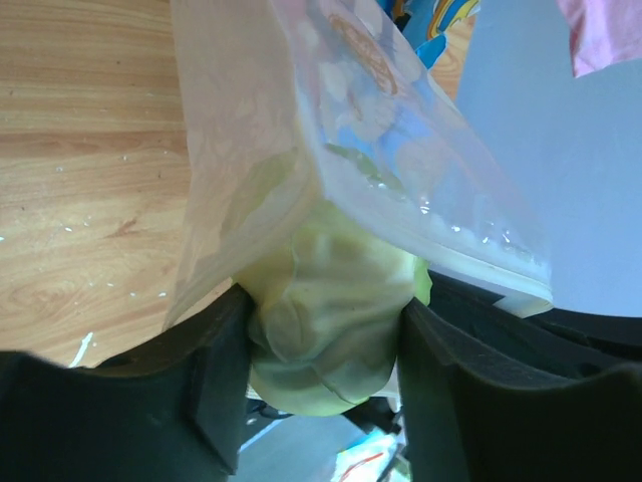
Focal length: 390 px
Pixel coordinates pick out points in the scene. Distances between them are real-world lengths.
Input: Straight-line distance, pixel x=569, y=460 to pixel x=370, y=283?
Output: 7 centimeters
Input: Of pixel x=465, y=49 and pixel x=517, y=424, which sits deeper in the scene?
Output: pixel x=465, y=49
Input: Guess how far pixel x=619, y=118 is from the lens.
Output: 53 centimeters
Input: What is the range offset of pixel x=145, y=217 behind pixel x=370, y=283?
Output: 17 centimeters
Input: Now find how far pixel x=108, y=152 is from pixel x=619, y=118.
Output: 62 centimeters
Input: which one is more distant pixel x=569, y=460 or pixel x=108, y=152
Output: pixel x=108, y=152
Input: dist pixel x=517, y=424 to pixel x=145, y=217?
Output: 29 centimeters
